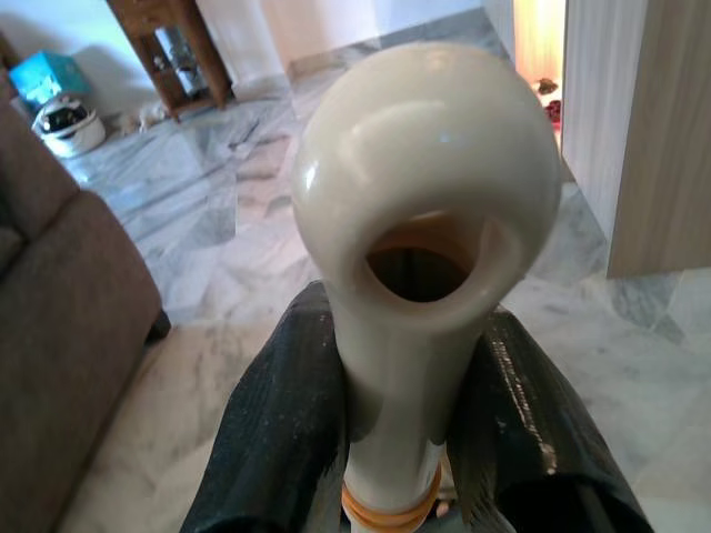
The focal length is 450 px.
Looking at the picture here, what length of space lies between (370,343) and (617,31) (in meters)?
0.945

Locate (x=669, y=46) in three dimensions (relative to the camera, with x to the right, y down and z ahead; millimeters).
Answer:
(488, -342, 707)

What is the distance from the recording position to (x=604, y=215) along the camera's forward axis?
3.186 feet

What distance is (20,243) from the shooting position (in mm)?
849

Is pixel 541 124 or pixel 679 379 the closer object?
pixel 541 124

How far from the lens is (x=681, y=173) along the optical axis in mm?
835

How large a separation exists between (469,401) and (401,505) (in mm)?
44

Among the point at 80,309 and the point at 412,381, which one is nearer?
the point at 412,381

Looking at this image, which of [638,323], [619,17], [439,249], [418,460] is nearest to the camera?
[439,249]

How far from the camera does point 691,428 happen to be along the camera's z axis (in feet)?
2.559

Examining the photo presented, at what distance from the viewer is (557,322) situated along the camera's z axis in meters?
0.955

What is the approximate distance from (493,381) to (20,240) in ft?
3.347

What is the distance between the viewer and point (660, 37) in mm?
699

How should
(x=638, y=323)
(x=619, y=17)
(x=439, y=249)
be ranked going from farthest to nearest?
(x=638, y=323)
(x=619, y=17)
(x=439, y=249)

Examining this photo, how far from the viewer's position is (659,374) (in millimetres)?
832

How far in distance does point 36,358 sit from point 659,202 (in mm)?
1210

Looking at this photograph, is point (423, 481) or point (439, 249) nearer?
point (439, 249)

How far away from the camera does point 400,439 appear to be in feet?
0.255

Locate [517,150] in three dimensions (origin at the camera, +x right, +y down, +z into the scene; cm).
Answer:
(2.2, -1.5, 6.1)

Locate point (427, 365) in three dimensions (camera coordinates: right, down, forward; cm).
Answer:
(1.0, 1.4, 6.2)

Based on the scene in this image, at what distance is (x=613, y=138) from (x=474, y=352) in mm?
949

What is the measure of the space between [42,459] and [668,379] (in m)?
1.154

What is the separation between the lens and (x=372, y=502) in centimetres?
9.8
